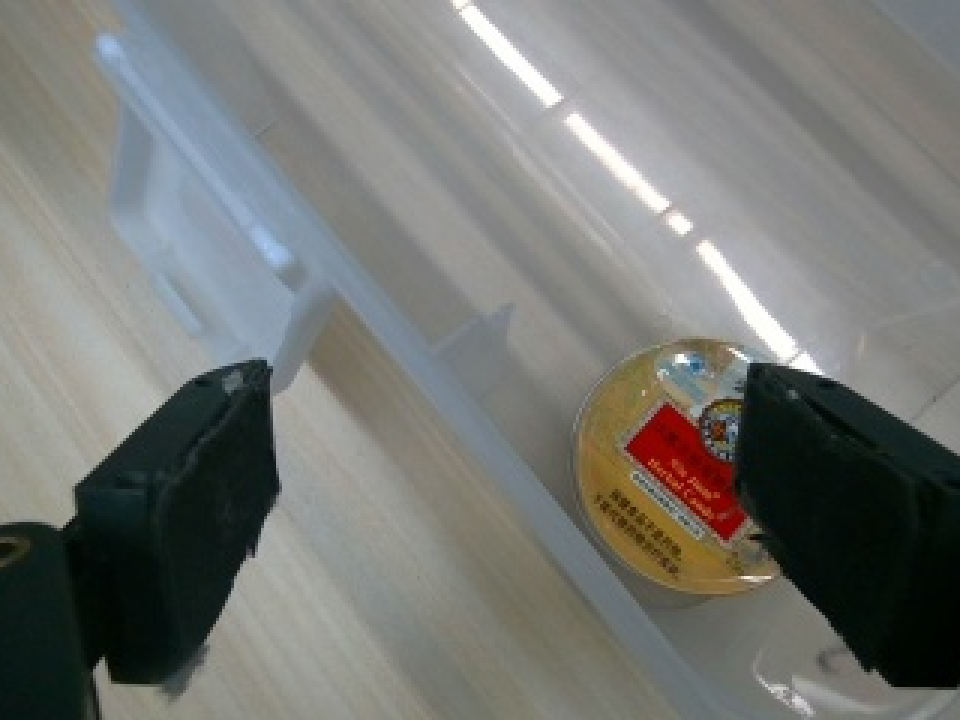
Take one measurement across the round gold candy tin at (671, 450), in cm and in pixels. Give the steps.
True size ≈ 6.5 cm
Endpoints: (664, 345), (681, 590)
Size in the image = √((681 − 664)² + (590 − 345)²) = 246 px
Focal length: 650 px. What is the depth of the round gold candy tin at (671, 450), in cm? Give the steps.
Depth = focal length × true size / size in the image = 650 × 6.5 / 246 = 17.2 cm
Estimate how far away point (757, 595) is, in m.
0.196
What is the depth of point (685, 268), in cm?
21.4
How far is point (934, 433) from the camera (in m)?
0.202
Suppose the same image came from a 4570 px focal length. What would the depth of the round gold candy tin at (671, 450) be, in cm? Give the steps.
Depth = focal length × true size / size in the image = 4570 × 6.5 / 246 = 120.8 cm
